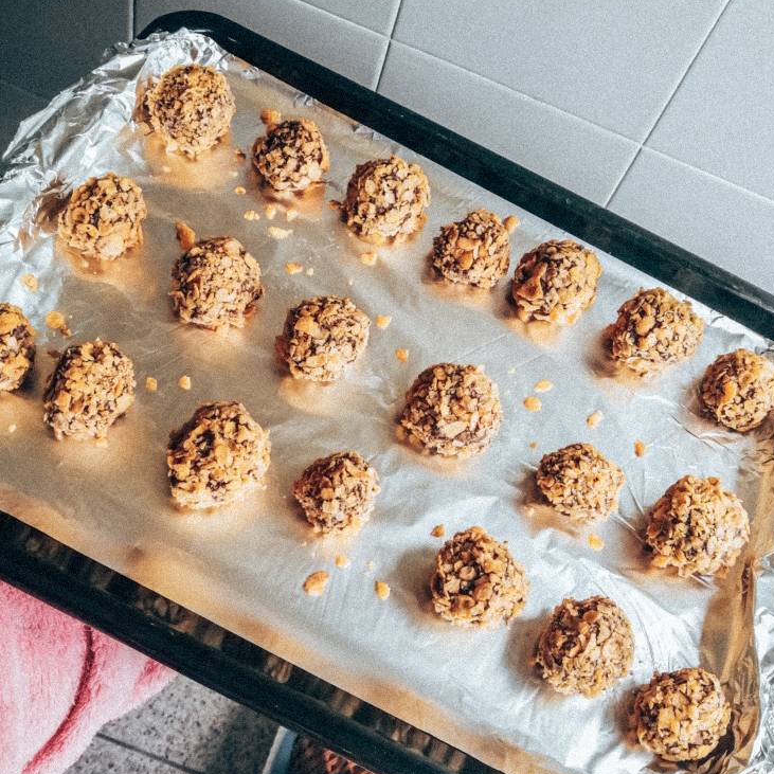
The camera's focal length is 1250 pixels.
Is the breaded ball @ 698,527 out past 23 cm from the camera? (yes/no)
yes

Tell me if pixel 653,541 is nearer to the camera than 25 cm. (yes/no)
no

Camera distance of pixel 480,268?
The depth is 50.8 cm.

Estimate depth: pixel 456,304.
Estimated at 51.8 cm.

